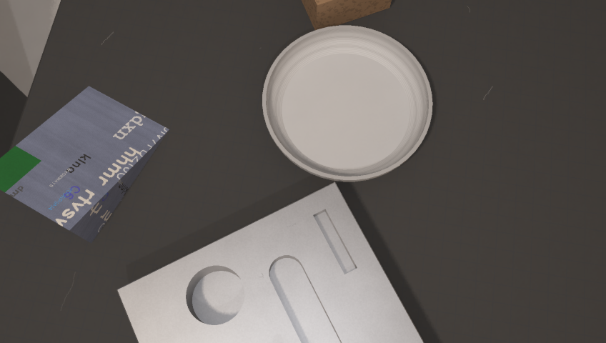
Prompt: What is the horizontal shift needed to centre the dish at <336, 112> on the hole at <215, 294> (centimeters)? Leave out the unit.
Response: 13.0

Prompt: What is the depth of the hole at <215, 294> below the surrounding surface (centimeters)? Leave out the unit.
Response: 1.7

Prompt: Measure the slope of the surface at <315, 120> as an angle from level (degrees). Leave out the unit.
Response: 0

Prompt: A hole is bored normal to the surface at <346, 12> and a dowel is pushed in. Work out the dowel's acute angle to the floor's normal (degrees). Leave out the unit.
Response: 90

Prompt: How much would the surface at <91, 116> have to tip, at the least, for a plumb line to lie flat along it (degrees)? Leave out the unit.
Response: 68

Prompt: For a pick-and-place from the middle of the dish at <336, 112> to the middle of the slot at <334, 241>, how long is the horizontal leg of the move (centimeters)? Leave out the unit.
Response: 8.4

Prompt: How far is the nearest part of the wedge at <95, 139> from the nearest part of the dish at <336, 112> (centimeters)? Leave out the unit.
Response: 5.8

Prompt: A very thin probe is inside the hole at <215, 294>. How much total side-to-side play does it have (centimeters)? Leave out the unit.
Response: 2.9

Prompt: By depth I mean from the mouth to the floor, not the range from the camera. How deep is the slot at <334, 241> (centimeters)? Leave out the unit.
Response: 0.5

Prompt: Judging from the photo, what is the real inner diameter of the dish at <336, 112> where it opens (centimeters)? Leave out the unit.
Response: 9.3

